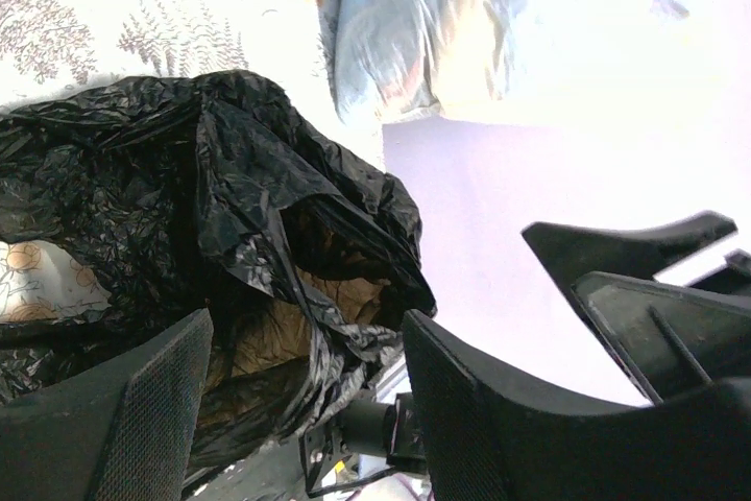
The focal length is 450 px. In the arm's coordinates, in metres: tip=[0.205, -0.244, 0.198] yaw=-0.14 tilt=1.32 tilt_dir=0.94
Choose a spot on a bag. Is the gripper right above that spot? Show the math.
Bag: at (169, 174)
Going straight down, the gripper lands at: (6, 315)
Error right in the picture ~ 0.095 m
Error up in the picture ~ 0.105 m
Picture right, in the arm's axes = (cos(yaw), sin(yaw)) = (cos(-0.14), sin(-0.14)) = (0.990, -0.140)
Picture up, in the arm's axes = (-sin(yaw), cos(yaw)) = (0.140, 0.990)
Move = error right * picture right + error up * picture up = 0.095 * (0.990, -0.140) + 0.105 * (0.140, 0.990) = (0.109, 0.091) m
New position = tip + move = (0.205, -0.244) + (0.109, 0.091) = (0.314, -0.153) m
Length of the move = sqrt(0.109**2 + 0.091**2) = 0.142 m
Lined up (within 0.02 m)? 0.142 >= 0.02, so no
